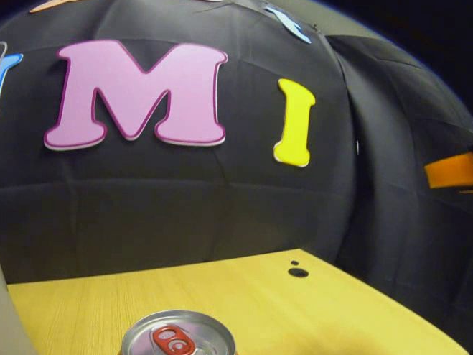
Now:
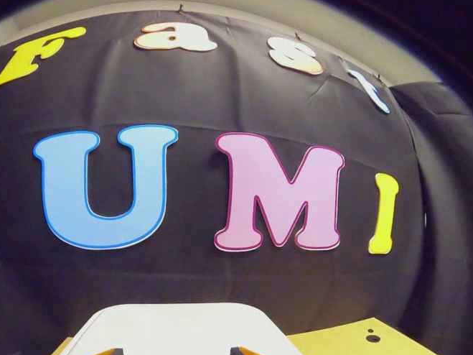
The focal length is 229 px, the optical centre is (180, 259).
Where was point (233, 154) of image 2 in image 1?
[73, 57]
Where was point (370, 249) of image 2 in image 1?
[277, 156]
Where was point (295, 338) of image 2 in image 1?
[190, 268]
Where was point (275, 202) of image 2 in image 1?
[122, 92]
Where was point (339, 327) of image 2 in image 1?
[251, 257]
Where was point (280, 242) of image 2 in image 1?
[132, 134]
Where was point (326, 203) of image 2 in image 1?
[200, 92]
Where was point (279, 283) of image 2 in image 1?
[141, 192]
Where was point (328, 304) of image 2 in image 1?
[225, 224]
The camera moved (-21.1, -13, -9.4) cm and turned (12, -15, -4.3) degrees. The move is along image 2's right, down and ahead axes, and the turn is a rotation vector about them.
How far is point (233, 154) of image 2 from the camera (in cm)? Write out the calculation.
In image 1: (73, 57)
Lens distortion: too large to triangulate
Estimated depth: about 45.0 cm
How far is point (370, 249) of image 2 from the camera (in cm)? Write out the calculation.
In image 1: (277, 156)
Lens distortion: too large to triangulate
Estimated depth: about 53.3 cm
